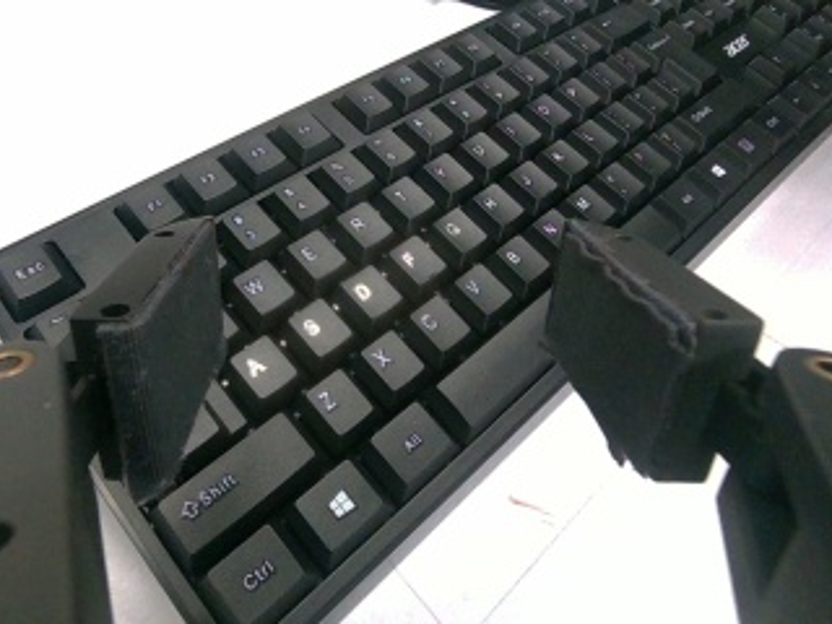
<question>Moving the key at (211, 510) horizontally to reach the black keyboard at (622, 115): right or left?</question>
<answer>right</answer>
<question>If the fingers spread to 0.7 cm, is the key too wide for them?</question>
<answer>yes</answer>
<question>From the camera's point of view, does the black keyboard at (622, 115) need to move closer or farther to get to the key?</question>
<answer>closer</answer>
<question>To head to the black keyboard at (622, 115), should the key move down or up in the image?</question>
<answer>up</answer>
